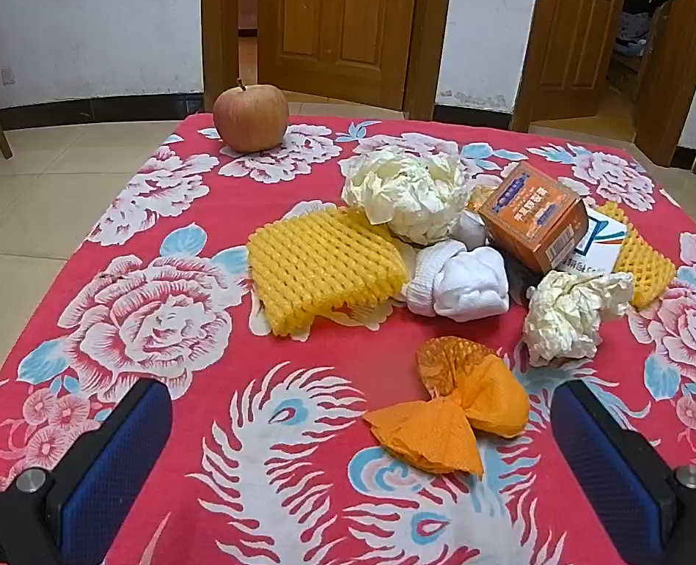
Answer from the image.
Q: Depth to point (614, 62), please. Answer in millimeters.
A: Roughly 2908 millimeters from the viewpoint.
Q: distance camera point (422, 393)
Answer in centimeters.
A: It's roughly 21.3 centimeters from the lens.
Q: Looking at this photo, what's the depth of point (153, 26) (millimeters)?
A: It's about 1521 millimeters away.
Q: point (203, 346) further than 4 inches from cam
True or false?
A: true
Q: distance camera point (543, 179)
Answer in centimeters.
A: It's roughly 24.0 centimeters from the lens.
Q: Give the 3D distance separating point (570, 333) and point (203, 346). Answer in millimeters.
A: 184 millimeters or so.
